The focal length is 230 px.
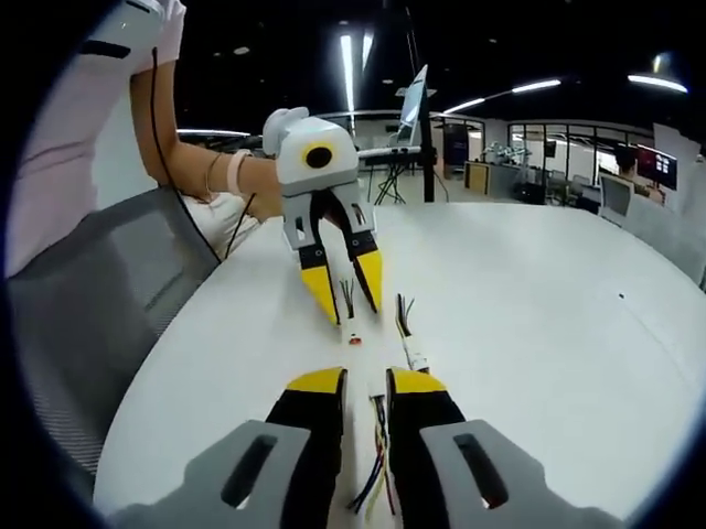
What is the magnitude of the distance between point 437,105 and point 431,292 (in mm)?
6422

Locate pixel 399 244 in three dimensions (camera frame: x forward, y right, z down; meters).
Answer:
(0.361, 0.063, -0.034)

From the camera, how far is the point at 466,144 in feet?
16.18

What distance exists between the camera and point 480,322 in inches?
7.37

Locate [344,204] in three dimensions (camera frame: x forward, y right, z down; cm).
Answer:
(21.5, -1.5, -5.8)

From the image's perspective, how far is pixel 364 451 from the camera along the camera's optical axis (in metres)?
0.10

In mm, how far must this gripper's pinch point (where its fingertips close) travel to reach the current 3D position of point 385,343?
54

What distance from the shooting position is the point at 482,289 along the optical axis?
0.23m

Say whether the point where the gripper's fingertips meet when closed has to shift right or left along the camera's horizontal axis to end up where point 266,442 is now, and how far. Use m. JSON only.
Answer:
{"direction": "left", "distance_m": 0.038}

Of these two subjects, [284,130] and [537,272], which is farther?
[537,272]

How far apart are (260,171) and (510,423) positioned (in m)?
0.36

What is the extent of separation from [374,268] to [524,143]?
262.41 inches

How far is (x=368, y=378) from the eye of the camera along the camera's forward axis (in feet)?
0.49

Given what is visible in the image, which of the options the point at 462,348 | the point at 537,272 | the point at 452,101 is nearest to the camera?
the point at 462,348

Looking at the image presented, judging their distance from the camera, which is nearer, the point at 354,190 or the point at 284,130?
the point at 284,130

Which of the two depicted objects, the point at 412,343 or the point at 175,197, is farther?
the point at 175,197

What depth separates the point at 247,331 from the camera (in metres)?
0.20

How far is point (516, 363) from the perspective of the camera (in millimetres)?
139

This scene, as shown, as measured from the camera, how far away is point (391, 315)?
0.21 metres

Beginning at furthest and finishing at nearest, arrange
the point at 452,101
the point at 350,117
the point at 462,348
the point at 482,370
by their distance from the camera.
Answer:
the point at 350,117
the point at 452,101
the point at 462,348
the point at 482,370

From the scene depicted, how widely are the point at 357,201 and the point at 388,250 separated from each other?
0.14 metres

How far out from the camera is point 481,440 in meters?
0.05

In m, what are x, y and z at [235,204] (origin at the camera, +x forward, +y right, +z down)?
(0.758, -0.468, -0.230)

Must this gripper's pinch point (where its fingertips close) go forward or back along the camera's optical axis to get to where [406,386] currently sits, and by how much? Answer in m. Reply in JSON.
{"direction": "back", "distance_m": 0.037}

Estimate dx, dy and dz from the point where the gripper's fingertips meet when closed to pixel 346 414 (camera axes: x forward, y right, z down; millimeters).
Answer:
(-4, -20, 39)

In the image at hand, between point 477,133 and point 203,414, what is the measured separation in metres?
6.78

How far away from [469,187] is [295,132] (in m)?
5.27
